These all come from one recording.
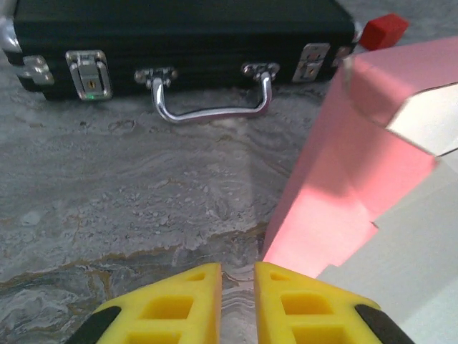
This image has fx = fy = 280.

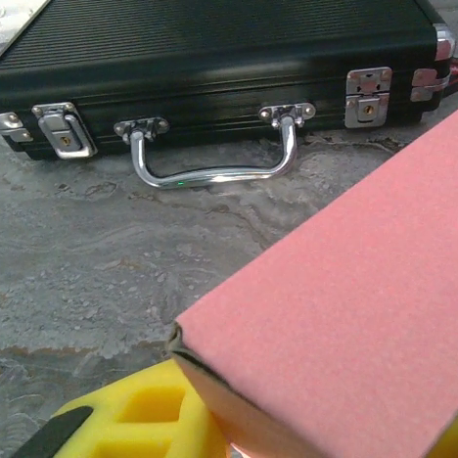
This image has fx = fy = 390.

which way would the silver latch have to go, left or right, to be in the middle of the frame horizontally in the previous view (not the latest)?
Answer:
Right.
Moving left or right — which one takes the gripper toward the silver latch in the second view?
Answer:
Left.
